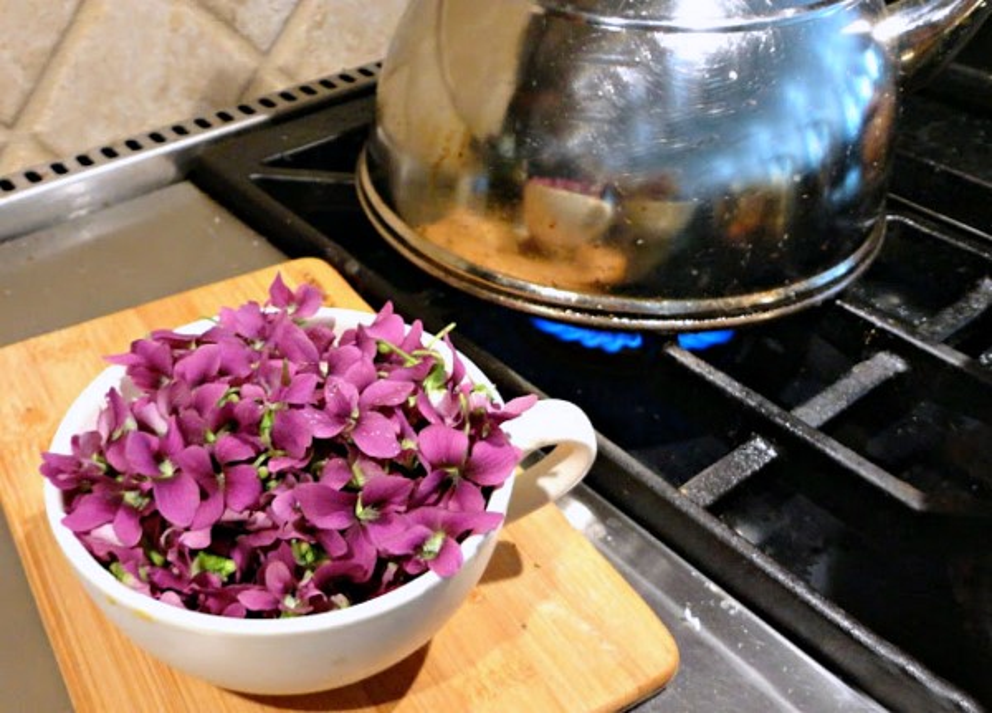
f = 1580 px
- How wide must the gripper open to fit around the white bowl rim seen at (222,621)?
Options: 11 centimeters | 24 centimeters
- 11 centimeters
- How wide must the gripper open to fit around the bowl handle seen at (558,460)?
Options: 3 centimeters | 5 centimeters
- 3 centimeters
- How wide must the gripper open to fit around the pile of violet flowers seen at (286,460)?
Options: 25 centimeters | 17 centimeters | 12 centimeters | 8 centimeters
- 12 centimeters
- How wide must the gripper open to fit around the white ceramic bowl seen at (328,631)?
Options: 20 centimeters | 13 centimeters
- 13 centimeters
